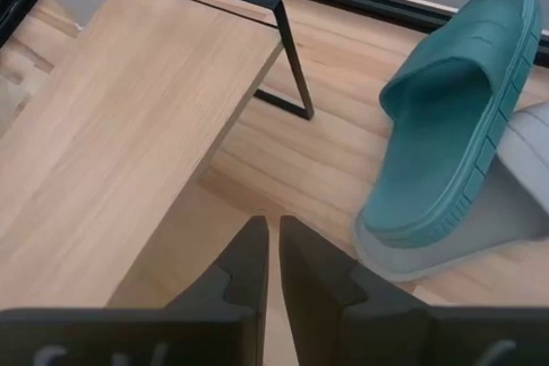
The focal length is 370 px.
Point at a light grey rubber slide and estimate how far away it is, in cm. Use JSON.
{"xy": [543, 192], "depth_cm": 25.8}
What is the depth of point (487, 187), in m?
0.293
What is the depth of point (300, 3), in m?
0.465
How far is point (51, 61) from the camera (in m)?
0.584
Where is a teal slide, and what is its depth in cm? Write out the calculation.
Location: (447, 99)
Endpoints: (386, 85), (502, 134)
Size in pixels = sqrt((502 - 386)^2 + (134 - 85)^2) = 126 px
Real size: about 10.0 cm
Distance from the camera = focal length * real size / size in pixels = 370 * 10.0 / 126 = 29.4 cm
